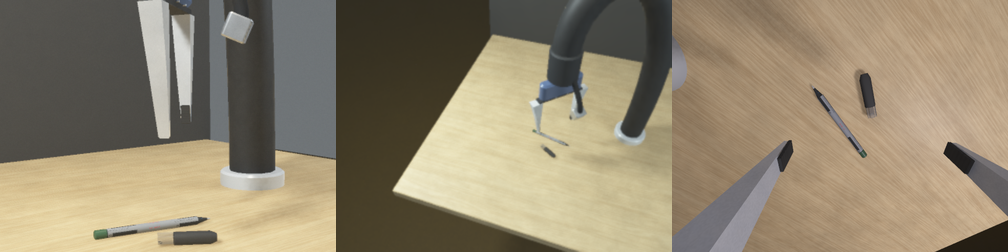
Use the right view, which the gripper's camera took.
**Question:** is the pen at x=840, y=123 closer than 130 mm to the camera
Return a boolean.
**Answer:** False

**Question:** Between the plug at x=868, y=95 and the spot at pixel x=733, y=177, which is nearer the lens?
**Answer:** The plug at x=868, y=95.

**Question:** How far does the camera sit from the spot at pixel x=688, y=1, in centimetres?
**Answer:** 15.1 cm.

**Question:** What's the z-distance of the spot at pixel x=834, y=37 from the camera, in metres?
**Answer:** 0.161 m.

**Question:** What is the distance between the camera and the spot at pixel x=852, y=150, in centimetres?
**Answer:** 22.1 cm.

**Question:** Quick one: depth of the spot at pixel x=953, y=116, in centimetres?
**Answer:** 19.5 cm.

